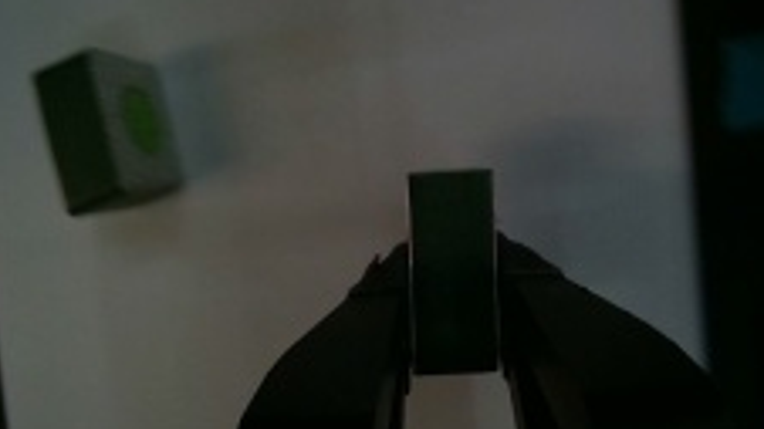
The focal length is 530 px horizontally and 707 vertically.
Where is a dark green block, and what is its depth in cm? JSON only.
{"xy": [106, 113], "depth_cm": 17.1}
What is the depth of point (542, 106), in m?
0.188
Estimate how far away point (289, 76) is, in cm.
19.6
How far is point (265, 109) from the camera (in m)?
0.197
